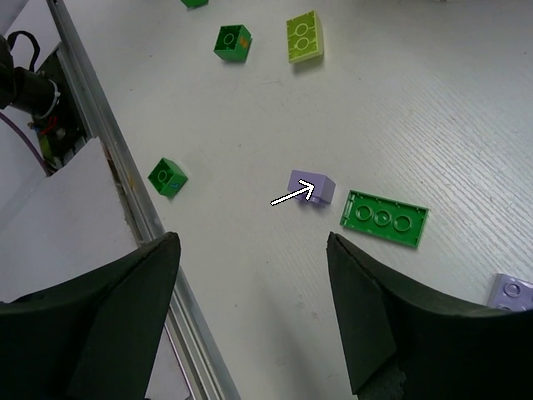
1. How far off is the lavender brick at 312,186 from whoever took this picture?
10.8 inches
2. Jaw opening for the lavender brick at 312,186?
1.0 inches
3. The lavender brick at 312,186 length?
1.6 inches
